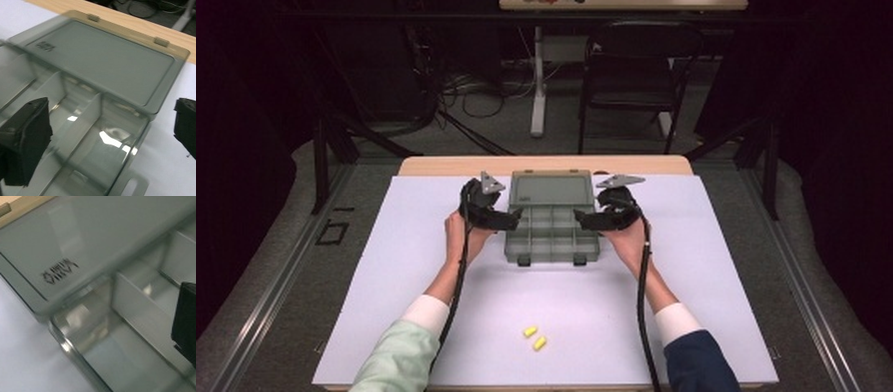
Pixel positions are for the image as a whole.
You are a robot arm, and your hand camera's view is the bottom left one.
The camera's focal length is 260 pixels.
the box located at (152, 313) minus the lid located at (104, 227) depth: -3 in
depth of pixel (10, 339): 7 in
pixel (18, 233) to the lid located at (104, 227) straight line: 3 in
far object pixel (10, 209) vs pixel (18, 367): pixel (10, 209)
